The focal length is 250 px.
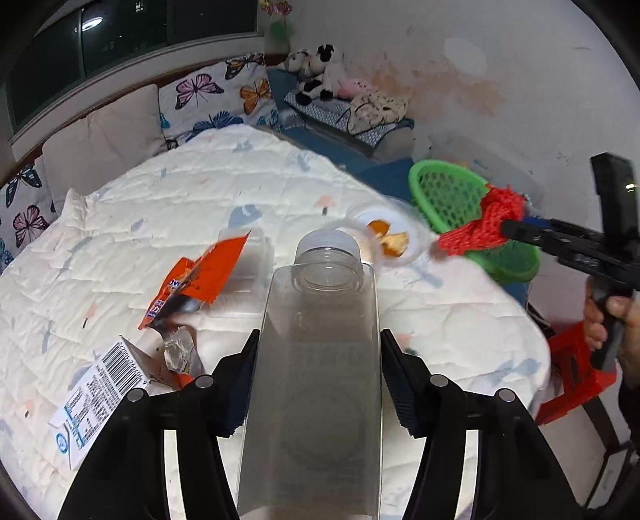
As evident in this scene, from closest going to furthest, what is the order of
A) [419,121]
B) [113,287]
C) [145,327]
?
[145,327] < [113,287] < [419,121]

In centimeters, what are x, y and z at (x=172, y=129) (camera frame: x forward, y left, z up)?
(75.7, 60.6, 58.9)

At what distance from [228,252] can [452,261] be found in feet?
0.752

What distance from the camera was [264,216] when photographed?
0.272 m

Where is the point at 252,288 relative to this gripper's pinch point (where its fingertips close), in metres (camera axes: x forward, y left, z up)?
(0.085, 0.060, 0.020)

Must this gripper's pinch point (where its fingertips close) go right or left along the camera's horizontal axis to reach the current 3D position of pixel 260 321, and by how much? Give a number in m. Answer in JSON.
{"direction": "left", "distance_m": 0.048}

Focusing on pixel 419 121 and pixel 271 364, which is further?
pixel 419 121

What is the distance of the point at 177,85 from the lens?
672 millimetres

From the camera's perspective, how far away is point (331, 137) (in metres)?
1.101

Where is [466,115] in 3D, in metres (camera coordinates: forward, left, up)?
(0.709, -0.591, 0.630)

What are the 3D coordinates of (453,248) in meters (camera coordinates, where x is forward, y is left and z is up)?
(0.203, -0.124, 0.022)

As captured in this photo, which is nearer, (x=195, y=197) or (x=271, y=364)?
(x=271, y=364)

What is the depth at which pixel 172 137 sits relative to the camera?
0.776 metres

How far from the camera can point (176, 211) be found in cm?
27.4

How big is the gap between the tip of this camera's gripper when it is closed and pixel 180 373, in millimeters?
100

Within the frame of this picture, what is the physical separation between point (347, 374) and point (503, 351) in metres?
0.200

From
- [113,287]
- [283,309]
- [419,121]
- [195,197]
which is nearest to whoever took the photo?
[283,309]

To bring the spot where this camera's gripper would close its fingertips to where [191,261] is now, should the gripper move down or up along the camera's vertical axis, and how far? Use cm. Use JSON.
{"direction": "up", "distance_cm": 4.6}

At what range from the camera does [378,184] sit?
864 mm

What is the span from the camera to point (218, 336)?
18.6cm

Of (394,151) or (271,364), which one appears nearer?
(271,364)

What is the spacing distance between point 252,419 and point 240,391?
1.3 cm

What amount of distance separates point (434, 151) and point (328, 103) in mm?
652

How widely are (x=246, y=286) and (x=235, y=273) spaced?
1.9 centimetres

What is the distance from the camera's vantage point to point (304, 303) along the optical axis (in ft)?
0.393

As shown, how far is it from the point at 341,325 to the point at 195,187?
1.012 ft

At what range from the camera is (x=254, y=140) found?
15.82 inches
